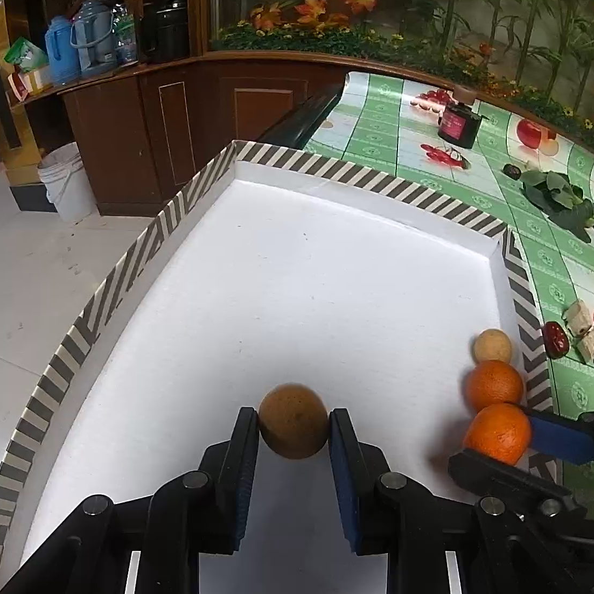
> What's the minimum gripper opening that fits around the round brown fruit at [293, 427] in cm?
2.5
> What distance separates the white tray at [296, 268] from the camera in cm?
19.9
